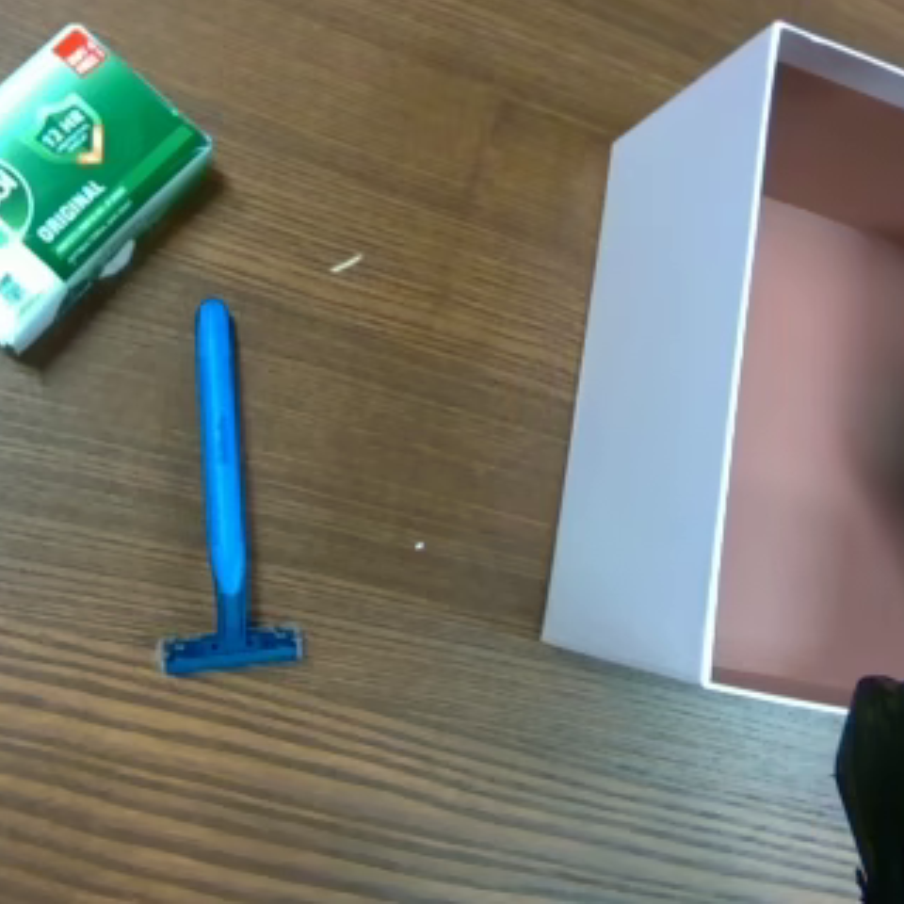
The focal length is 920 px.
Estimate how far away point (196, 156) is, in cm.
27.9
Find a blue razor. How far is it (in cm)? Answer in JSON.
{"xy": [244, 645], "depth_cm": 27.8}
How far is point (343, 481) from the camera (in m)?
0.30
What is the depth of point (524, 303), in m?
0.33
